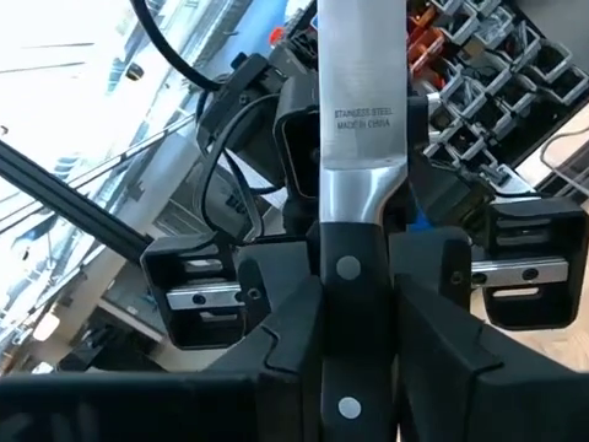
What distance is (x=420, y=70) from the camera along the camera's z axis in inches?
77.85

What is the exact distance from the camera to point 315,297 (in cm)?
8.9

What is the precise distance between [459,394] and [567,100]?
225.9cm

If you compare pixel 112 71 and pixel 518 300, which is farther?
pixel 112 71

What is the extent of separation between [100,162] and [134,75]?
107.3 centimetres

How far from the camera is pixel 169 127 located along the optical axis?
5230 mm

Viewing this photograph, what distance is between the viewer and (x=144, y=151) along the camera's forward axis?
5111 mm

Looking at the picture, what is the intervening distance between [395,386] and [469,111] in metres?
2.129

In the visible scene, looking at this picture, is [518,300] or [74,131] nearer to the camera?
[518,300]

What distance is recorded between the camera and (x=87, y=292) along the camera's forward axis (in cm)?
547.6

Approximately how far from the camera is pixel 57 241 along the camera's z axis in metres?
5.300

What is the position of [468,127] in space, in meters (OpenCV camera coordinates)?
(0.906, -0.489, 2.012)

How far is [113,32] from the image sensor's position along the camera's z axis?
4152 millimetres

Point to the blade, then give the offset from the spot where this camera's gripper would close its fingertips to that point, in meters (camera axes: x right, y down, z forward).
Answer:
(358, 86), offset (0.000, -0.054, -0.008)

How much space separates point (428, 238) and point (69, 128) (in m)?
4.718

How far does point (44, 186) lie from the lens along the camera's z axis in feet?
1.907

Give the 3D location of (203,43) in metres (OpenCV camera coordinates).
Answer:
(-1.084, -2.115, 4.785)

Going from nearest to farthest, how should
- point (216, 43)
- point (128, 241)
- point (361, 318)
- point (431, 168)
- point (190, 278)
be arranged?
point (361, 318)
point (190, 278)
point (431, 168)
point (128, 241)
point (216, 43)
